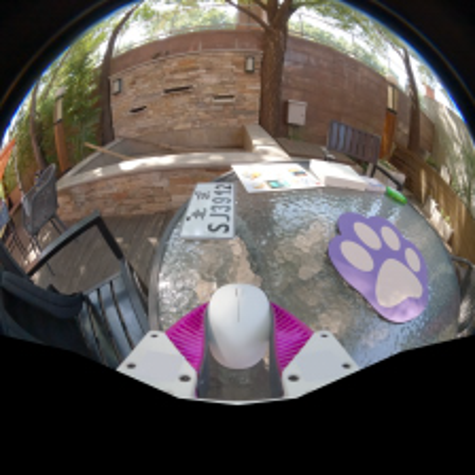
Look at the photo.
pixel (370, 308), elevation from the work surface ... 0 millimetres
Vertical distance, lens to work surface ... 197 millimetres
